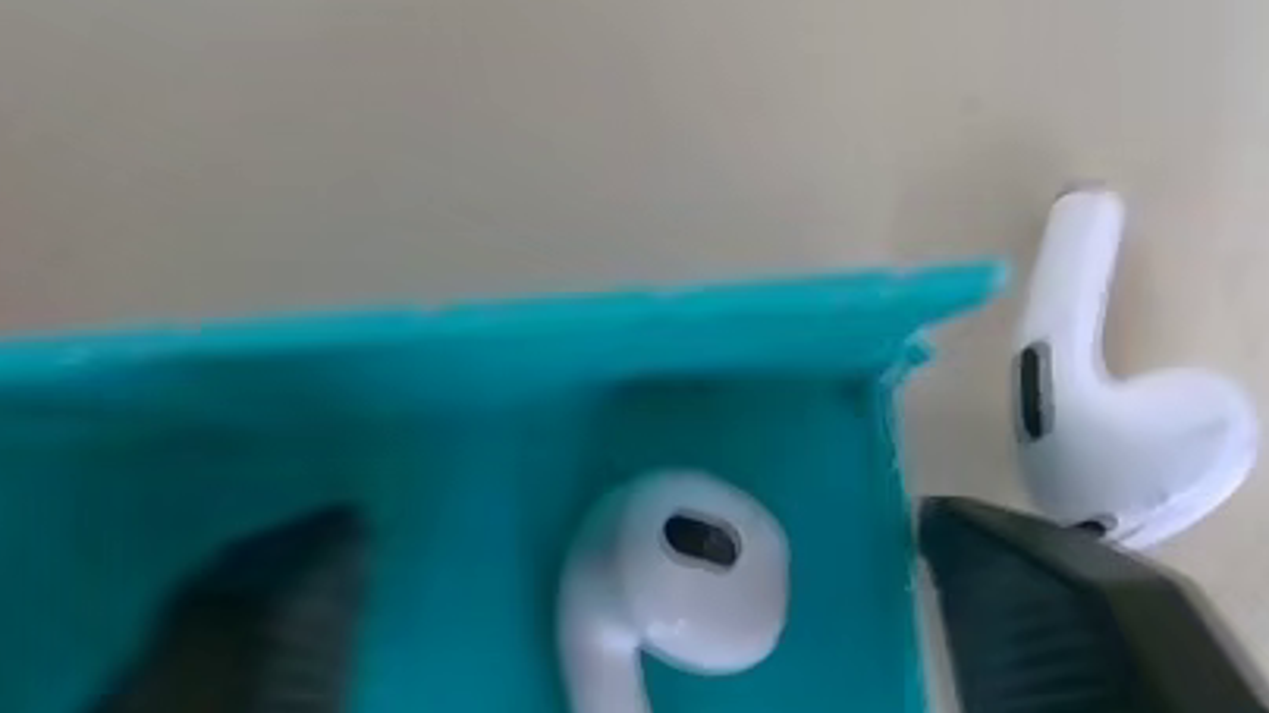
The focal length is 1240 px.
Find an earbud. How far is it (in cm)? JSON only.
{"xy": [1138, 457], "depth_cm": 11.0}
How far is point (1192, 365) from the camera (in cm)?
11.7
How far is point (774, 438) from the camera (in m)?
0.108
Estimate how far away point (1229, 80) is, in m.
0.120
